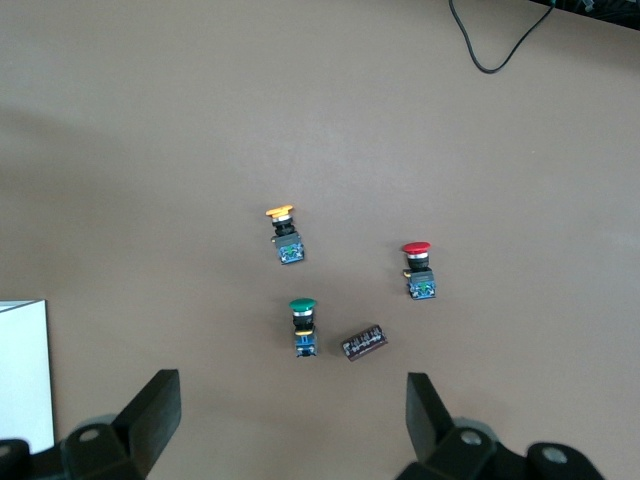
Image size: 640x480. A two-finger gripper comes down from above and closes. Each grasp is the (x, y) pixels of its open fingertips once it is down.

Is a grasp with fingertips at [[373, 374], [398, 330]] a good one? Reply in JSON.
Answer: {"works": false, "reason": "slips"}

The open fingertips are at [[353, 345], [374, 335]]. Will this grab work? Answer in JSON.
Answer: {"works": false, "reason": "too_narrow"}

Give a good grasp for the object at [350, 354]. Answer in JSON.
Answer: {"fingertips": [[356, 326], [371, 354]]}

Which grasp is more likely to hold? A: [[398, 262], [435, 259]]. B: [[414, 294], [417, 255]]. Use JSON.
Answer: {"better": "A", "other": "too_narrow"}

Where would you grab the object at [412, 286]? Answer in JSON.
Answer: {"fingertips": [[396, 273], [435, 266]]}

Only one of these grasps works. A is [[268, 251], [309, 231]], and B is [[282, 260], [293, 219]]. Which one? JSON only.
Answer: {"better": "A", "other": "too_narrow"}

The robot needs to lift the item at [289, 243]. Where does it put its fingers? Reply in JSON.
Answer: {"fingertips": [[266, 239], [305, 229]]}

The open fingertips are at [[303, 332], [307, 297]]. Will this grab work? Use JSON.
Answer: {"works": false, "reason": "finger_hits_object"}

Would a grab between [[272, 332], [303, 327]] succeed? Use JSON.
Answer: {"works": false, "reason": "finger_hits_object"}

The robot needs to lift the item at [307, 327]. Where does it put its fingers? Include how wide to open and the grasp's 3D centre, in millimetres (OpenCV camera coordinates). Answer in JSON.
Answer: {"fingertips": [[289, 326], [320, 323]], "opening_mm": 47, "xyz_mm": [-26, 123, 570]}

